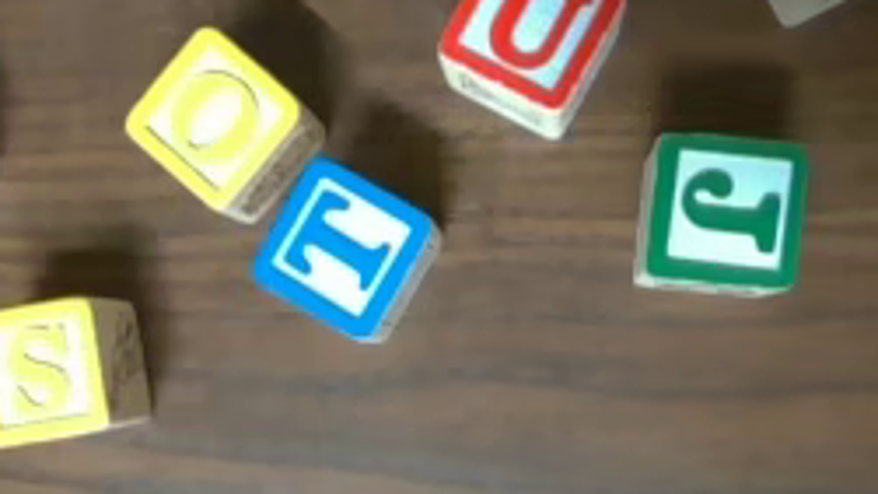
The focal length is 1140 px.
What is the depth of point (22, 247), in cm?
28.4
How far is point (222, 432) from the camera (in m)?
0.278
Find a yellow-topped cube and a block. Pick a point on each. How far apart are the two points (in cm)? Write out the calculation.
Yellow-topped cube: at (222, 124), depth ≈ 24.6 cm
Block: at (526, 50), depth ≈ 23.6 cm
Offset across the image ≈ 6.6 cm
Depth offset = 24.6 - 23.6 = 1.0 cm
Distance = √(offset across the image² + depth offset²) = √(6.6² + 1.0²) = 6.7 cm
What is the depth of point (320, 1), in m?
0.272
